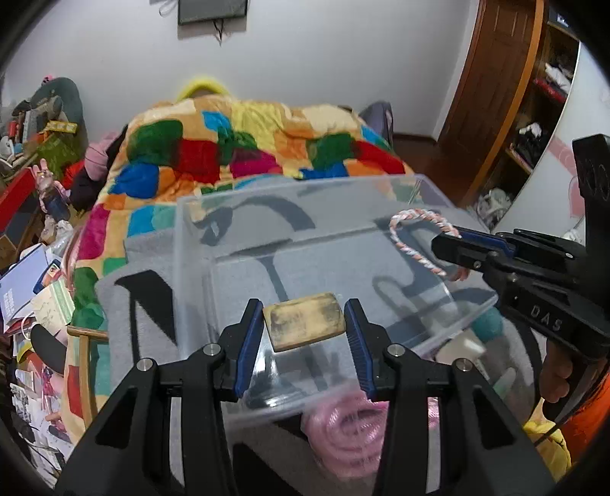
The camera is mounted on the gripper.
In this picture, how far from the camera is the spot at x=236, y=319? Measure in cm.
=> Maybe 18.5 centimeters.
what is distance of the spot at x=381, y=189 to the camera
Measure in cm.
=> It's 22.9 centimeters away.
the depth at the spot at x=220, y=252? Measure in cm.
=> The spot at x=220, y=252 sits about 21.9 centimeters away.
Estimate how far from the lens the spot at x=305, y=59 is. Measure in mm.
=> About 1187 millimeters from the camera.
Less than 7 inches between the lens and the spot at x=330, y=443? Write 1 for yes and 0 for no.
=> 1
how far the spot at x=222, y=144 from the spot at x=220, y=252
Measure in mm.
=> About 482 millimeters apart.
